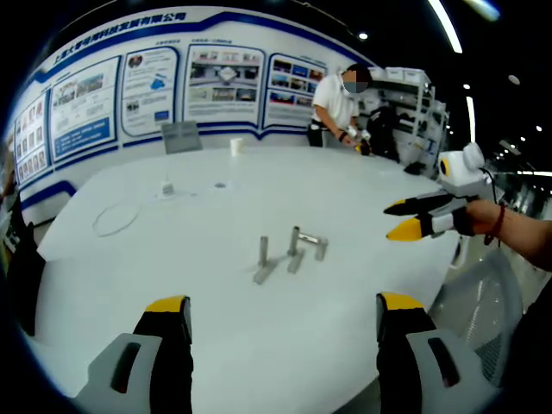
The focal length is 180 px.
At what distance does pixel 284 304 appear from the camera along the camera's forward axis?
0.237 meters

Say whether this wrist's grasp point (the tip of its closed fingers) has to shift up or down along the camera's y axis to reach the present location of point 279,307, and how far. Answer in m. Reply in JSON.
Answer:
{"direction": "down", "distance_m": 0.076}

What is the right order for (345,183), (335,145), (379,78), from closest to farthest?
(345,183) < (335,145) < (379,78)

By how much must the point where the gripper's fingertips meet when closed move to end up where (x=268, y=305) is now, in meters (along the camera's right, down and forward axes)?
(-0.020, 0.074, 0.117)

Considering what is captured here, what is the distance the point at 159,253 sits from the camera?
283 millimetres

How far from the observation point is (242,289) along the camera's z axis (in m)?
0.252

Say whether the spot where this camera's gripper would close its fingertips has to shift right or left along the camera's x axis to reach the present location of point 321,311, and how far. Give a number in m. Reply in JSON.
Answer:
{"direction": "right", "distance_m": 0.055}

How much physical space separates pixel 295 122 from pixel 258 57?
1112mm

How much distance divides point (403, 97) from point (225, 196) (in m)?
3.876

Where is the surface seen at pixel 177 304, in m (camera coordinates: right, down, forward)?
(-0.059, 0.053, 0.082)

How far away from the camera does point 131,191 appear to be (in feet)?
1.550

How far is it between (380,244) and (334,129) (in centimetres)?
126.0

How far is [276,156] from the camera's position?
3.151ft

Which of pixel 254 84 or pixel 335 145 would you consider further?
pixel 254 84

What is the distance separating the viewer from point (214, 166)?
0.737m

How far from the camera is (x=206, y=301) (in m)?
0.222

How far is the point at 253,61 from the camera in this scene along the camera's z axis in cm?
166.9

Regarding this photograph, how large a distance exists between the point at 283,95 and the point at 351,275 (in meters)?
2.480

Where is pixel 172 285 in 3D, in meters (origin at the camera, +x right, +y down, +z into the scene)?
(-0.169, 0.115, 0.232)

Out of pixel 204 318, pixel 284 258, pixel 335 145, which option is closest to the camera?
pixel 204 318

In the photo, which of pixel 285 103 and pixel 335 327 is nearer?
pixel 335 327

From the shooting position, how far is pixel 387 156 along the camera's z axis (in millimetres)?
2045

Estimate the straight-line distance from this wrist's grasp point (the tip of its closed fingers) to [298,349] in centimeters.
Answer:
12.8

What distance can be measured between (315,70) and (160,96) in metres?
2.115

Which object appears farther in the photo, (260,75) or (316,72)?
(316,72)

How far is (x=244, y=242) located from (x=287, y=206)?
7.22 inches

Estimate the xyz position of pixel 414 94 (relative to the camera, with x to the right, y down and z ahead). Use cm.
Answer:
(190.4, -166.1, 166.4)
